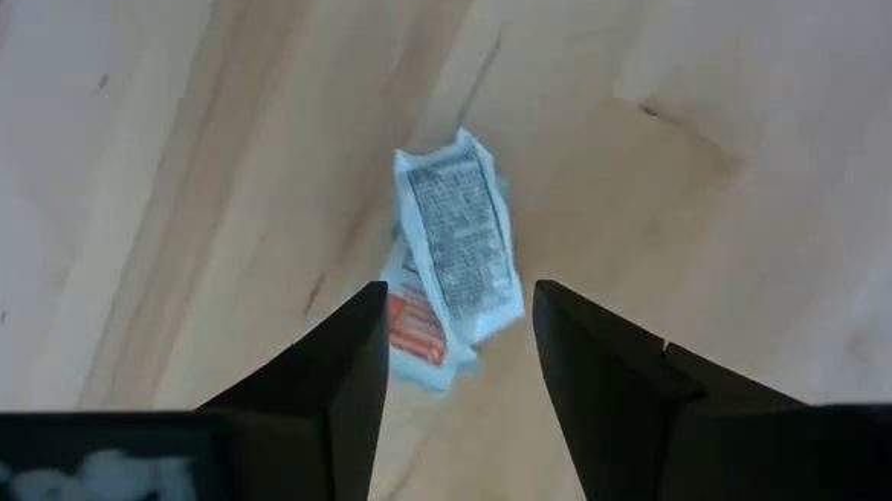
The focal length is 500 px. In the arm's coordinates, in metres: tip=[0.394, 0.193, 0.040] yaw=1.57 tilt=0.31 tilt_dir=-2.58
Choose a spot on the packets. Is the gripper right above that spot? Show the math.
Packets: at (451, 263)
Where the gripper would land: (480, 280)
Gap right in the image ≈ -0.008 m
Gap up in the image ≈ 0.004 m
Image right, in the arm's axes = (cos(yaw), sin(yaw)) = (cos(1.57), sin(1.57)) = (0.001, 1.000)
Image up, in the arm's axes = (-sin(yaw), cos(yaw)) = (-1.000, 0.001)
Move = gap right * image right + gap up * image up = -0.008 * (0.001, 1.000) + 0.004 * (-1.000, 0.001) = (-0.004, -0.008) m
Goal = tip + move = (0.394, 0.193) + (-0.004, -0.008) = (0.390, 0.185) m
Length of the move = sqrt((-0.004)^2 + (-0.008)^2) = 0.009 m
Lined up (within 0.02 m)? 0.009 < 0.02, so yes
